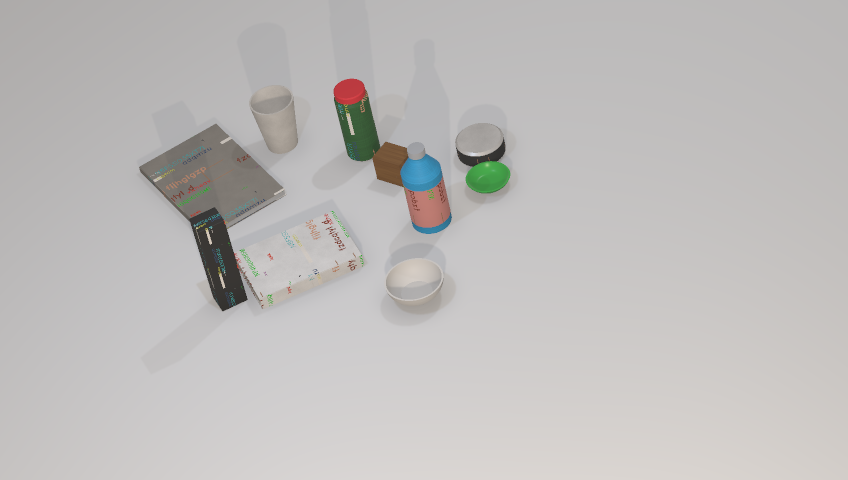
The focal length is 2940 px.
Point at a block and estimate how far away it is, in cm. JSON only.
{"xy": [390, 163], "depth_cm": 507.1}
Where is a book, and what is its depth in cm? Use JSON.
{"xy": [298, 259], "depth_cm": 497.3}
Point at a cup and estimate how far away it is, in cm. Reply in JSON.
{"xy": [275, 117], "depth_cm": 514.1}
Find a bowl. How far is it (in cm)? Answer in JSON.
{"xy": [414, 281], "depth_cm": 491.9}
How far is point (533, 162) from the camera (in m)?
5.088
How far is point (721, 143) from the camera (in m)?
5.043
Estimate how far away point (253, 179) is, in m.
5.157
